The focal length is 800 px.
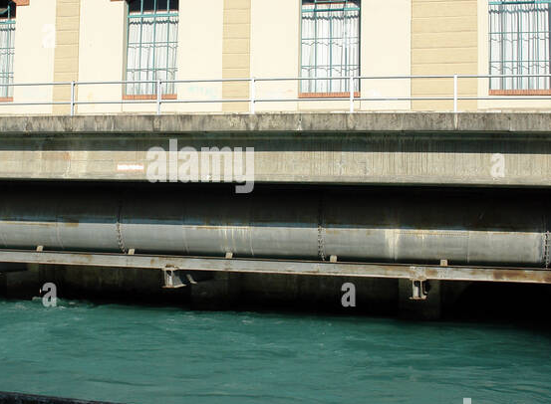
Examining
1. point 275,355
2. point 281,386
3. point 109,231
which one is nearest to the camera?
point 281,386

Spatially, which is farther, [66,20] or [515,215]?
[66,20]

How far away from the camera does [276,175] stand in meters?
14.3

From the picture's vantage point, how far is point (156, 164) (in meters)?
14.6

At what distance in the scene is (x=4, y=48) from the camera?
1800 centimetres

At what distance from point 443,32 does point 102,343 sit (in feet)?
29.1

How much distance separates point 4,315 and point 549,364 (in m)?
10.5

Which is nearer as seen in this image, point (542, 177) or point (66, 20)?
point (542, 177)

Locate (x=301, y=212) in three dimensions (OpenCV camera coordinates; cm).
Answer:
(46, 20, 1491)

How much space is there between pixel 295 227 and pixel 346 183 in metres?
1.40

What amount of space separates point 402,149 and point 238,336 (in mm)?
4485

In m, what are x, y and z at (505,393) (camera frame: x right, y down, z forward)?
(3.07, 2.59, 11.13)

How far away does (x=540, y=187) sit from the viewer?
13.5 metres

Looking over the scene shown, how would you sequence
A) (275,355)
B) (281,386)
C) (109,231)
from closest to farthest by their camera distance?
(281,386) < (275,355) < (109,231)

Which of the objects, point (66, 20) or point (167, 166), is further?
point (66, 20)

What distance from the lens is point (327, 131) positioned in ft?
45.3

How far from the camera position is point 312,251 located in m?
14.9

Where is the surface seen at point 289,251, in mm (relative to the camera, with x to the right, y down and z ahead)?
(239, 916, 14961)

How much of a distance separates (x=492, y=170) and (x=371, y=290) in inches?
201

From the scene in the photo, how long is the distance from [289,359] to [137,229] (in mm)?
4356

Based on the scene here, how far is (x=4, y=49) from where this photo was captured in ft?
59.0

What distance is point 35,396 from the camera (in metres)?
7.94

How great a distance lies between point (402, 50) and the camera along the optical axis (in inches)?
640
